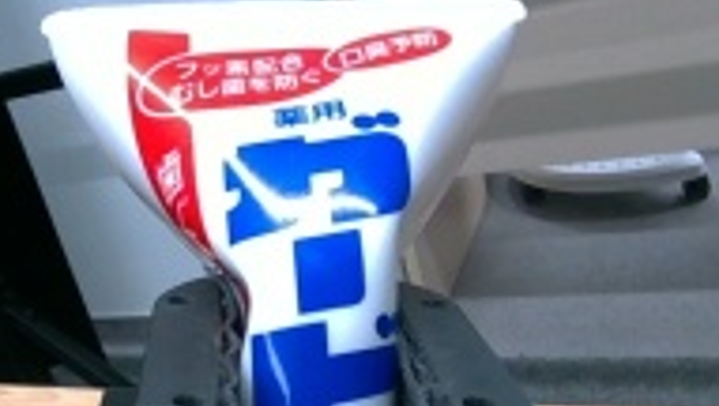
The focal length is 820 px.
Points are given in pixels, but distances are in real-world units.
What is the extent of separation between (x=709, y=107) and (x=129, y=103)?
1.296 m

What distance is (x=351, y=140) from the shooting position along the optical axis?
90 millimetres

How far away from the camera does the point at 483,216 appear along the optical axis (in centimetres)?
195.1

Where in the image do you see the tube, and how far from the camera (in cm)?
[303,280], 8.5 cm

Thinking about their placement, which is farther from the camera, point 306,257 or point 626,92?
point 626,92

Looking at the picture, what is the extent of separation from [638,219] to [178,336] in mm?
1779

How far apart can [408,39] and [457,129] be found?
0.037 ft

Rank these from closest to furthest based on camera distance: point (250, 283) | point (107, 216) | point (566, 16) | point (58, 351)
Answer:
point (250, 283) < point (566, 16) < point (58, 351) < point (107, 216)

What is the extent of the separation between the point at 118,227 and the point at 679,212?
44.18 inches

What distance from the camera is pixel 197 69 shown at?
0.091 metres

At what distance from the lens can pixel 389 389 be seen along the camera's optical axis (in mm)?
86

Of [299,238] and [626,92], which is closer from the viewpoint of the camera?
[299,238]

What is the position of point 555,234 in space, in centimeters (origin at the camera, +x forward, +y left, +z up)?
(179.7, -40.0, -7.3)

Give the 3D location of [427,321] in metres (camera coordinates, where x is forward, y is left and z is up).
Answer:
(0.093, -0.007, -0.013)

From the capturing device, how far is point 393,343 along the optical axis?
88 mm

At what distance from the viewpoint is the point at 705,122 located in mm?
1282

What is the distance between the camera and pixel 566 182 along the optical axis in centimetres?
181.4

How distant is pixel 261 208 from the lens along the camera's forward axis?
8.7 centimetres
